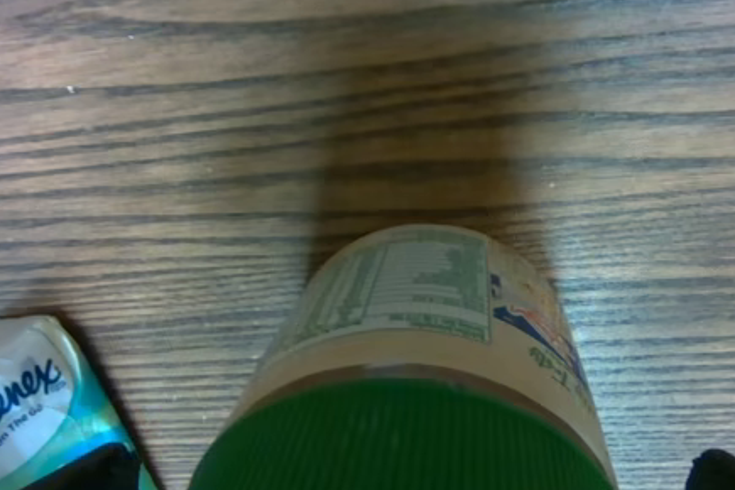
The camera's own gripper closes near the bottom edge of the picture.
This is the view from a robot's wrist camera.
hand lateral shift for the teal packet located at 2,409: 96 millimetres left.
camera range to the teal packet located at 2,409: 122 millimetres.
